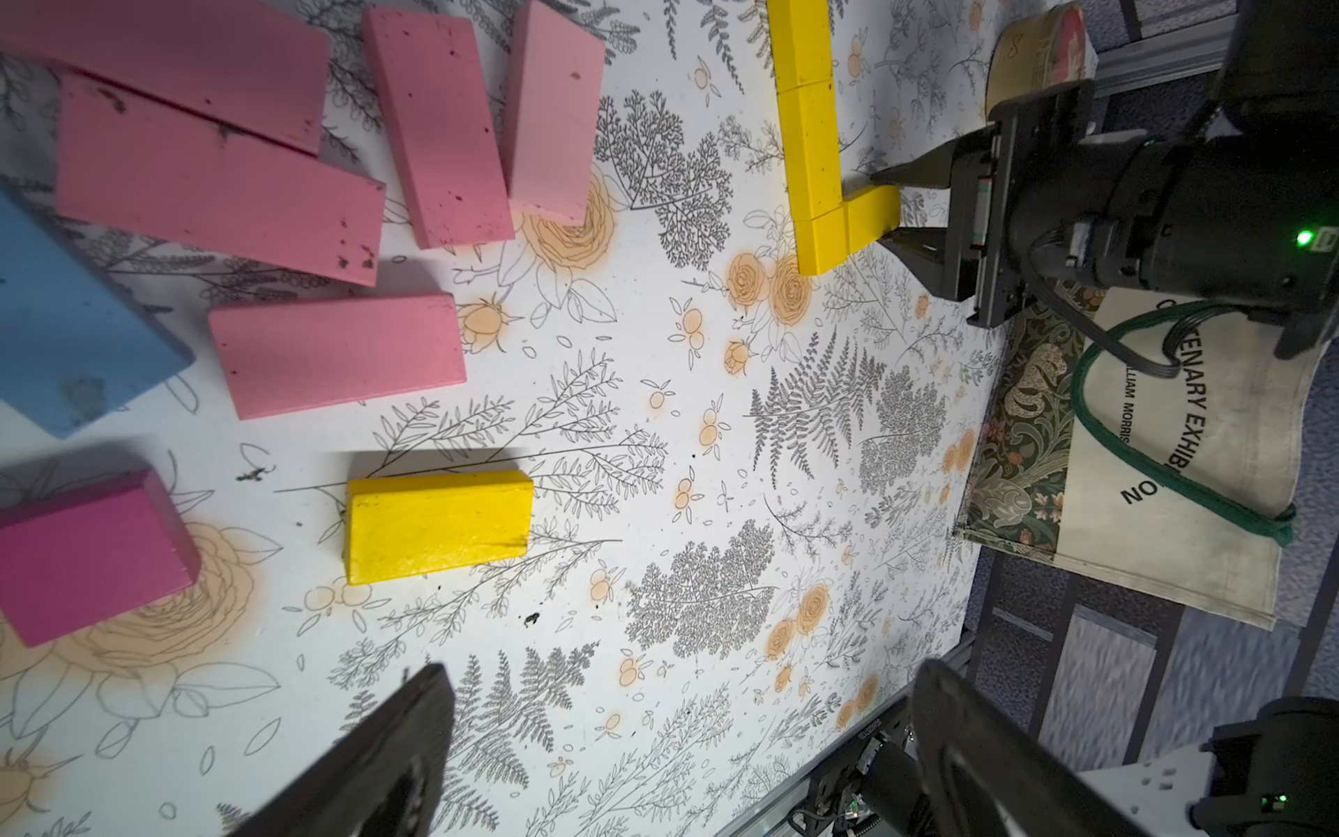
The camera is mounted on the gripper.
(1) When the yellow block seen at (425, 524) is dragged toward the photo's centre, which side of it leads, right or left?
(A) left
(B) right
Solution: (B) right
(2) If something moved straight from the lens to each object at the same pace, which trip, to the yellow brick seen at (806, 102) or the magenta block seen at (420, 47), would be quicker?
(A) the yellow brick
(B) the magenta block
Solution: (B) the magenta block
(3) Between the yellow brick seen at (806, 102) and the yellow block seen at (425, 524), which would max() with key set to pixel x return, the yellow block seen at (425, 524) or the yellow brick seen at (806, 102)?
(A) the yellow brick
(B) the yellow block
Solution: (A) the yellow brick
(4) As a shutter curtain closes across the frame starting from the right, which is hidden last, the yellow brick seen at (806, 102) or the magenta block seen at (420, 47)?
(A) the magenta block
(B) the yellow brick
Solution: (A) the magenta block
